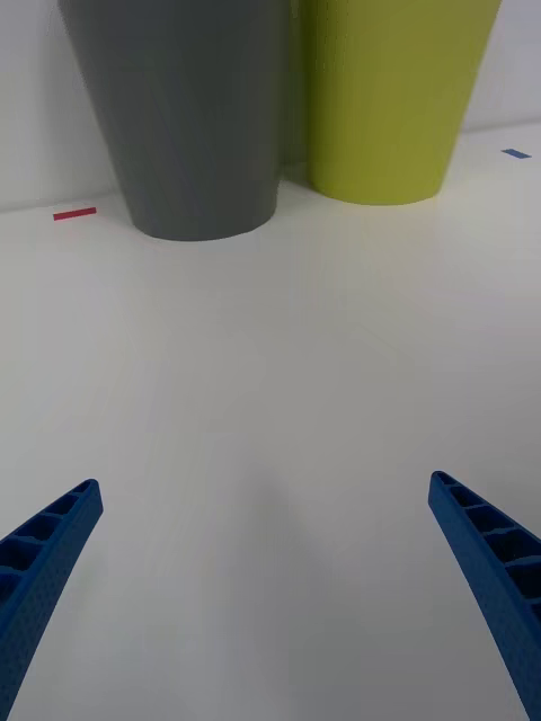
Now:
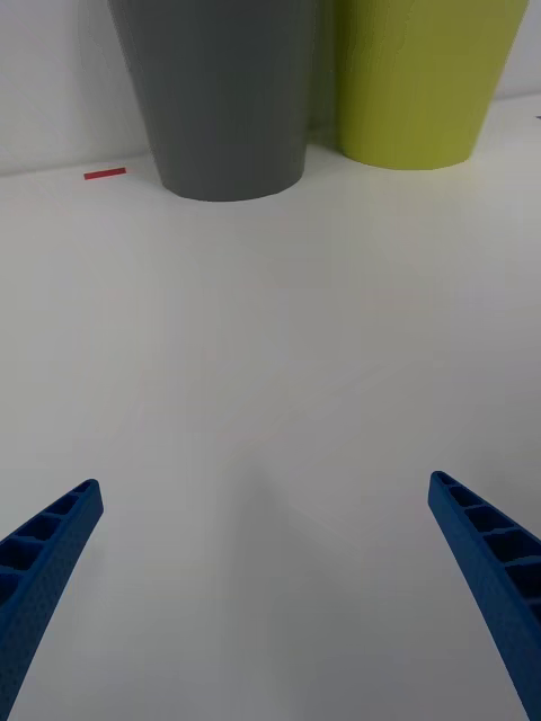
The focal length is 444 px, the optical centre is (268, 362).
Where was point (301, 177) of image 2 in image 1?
[274, 214]
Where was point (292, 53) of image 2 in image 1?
[260, 95]
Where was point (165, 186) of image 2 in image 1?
[136, 226]
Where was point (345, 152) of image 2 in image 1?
[317, 188]
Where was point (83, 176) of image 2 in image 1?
[53, 216]
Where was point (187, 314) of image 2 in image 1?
[159, 363]
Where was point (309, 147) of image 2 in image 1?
[281, 182]
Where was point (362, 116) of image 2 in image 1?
[333, 153]
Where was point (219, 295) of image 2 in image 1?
[192, 341]
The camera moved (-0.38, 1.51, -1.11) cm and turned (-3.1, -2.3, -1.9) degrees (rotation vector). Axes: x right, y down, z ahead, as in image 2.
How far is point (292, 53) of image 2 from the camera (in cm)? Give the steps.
In image 1: (260, 95)
Lens distortion: small
Without the rotation = (260, 95) rotated by (3.1, 2.3, 1.9) degrees = (287, 61)
Disparity in y = 61 − 53 = 8 px, too small to triangulate
Depth ≈ 35.5 cm
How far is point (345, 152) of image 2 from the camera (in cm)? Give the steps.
In image 1: (317, 188)
Lens distortion: small
Without the rotation = (317, 188) rotated by (3.1, 2.3, 1.9) degrees = (343, 161)
Disparity in y = 161 − 152 = 9 px, too small to triangulate
Depth ≈ 50.4 cm
